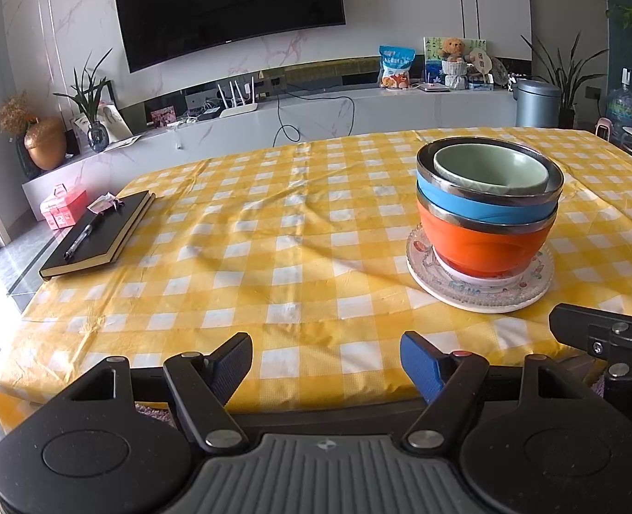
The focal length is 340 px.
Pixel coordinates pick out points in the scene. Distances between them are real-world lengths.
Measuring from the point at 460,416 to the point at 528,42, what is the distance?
232.7cm

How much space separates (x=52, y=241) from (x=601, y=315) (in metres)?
2.156

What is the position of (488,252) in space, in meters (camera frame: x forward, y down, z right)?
(0.237, -0.003, 0.130)

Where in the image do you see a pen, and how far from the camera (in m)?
(82,237), 0.440 m

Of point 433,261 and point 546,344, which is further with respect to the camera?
point 433,261

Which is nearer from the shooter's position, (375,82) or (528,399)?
(528,399)

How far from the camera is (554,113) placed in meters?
1.333

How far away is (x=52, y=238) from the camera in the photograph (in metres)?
1.579

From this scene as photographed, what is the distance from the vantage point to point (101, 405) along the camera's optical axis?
64 mm

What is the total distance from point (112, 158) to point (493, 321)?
2.025 metres

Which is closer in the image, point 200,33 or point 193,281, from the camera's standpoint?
point 193,281

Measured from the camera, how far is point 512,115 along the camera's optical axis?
1584 millimetres

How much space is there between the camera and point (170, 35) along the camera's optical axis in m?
1.446

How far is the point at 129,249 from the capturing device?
1.454 ft

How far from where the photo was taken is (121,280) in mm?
383

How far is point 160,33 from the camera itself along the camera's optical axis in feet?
4.687

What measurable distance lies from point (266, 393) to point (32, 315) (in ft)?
1.204

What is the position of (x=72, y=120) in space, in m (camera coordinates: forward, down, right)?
(1.720, -0.892, -1.612)
